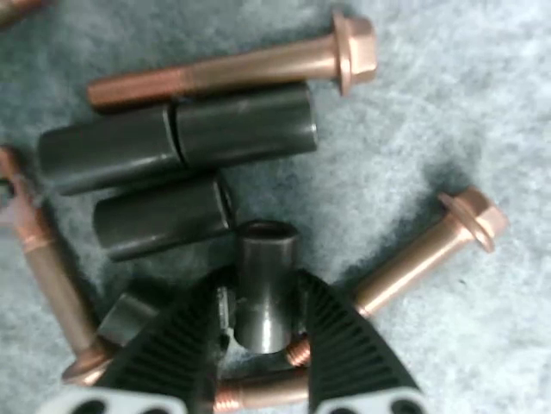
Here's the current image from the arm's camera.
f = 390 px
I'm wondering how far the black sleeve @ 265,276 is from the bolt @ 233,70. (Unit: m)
0.052 m.
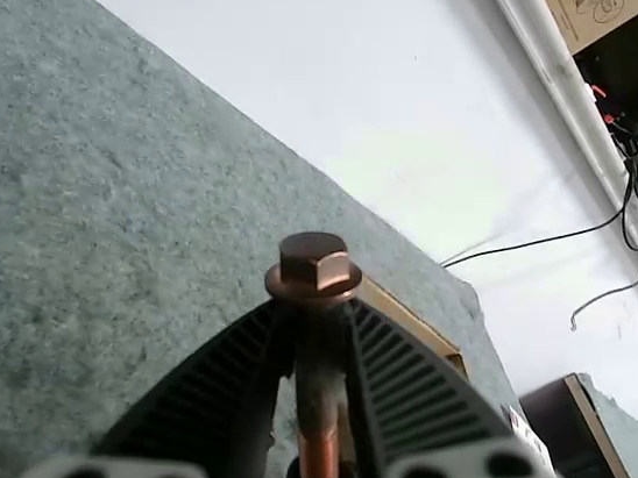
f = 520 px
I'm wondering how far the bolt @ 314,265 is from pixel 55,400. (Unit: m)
0.146 m.
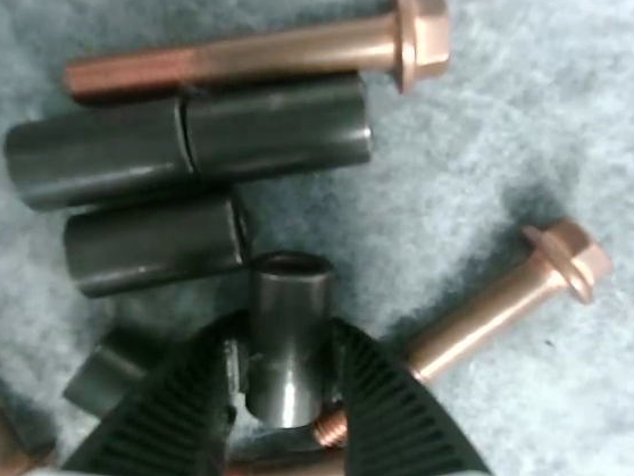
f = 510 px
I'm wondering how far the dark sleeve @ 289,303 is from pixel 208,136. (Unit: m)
0.035 m.
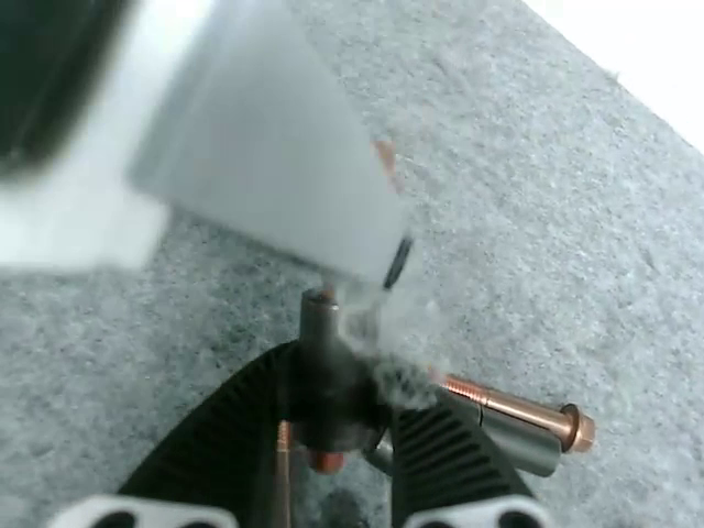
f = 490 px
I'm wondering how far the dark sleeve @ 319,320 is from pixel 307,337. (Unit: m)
0.005 m.
